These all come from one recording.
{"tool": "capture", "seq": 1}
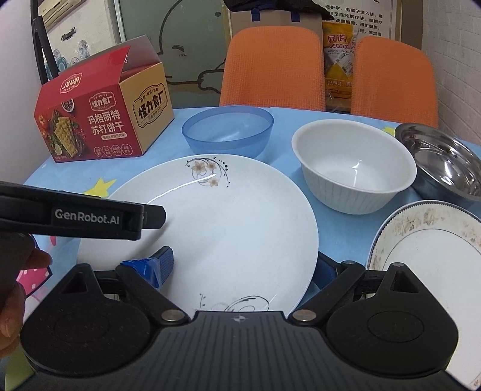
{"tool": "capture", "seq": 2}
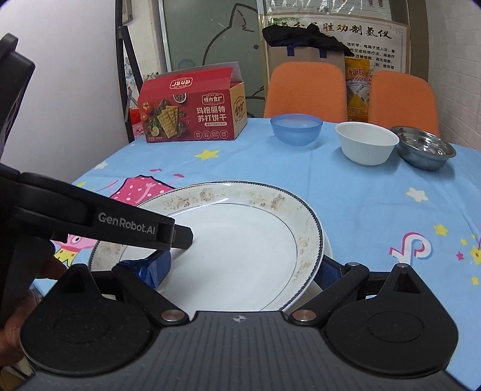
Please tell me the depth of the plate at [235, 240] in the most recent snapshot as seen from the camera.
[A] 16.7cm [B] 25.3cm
[A] 16.7cm
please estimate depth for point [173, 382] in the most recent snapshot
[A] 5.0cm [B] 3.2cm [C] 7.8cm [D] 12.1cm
[B] 3.2cm
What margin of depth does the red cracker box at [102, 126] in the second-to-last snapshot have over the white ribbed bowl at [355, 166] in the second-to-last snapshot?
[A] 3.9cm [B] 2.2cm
[A] 3.9cm
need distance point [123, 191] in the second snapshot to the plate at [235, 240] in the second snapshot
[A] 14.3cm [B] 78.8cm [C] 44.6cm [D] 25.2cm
[D] 25.2cm
